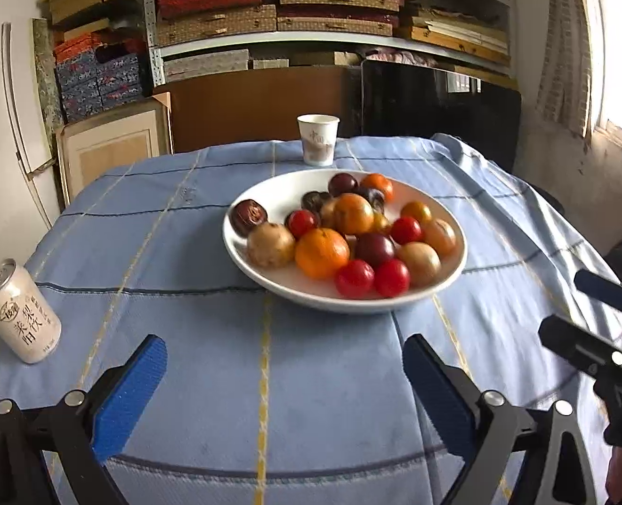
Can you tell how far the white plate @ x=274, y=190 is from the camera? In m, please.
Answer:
0.367m.
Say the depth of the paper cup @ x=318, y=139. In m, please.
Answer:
0.473m.
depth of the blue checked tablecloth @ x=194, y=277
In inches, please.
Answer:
10.8in.
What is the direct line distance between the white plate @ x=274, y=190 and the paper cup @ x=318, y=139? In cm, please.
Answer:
16.7cm.
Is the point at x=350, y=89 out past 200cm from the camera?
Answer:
No.
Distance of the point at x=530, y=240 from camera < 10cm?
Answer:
No.
